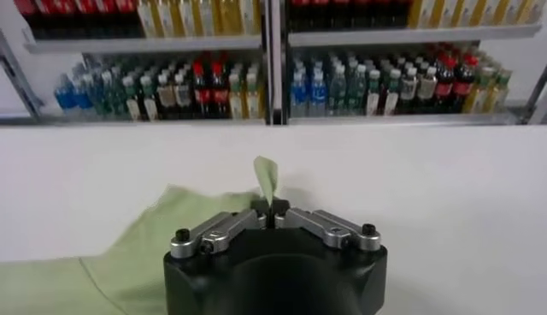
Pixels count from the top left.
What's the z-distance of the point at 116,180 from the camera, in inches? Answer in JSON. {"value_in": 10.1}
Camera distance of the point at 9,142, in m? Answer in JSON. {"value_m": 0.314}
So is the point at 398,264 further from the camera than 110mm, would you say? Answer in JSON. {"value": true}
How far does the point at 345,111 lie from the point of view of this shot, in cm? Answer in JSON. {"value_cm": 115.3}
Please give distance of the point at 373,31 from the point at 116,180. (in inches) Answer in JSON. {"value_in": 39.0}
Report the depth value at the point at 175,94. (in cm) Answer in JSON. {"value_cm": 113.2}
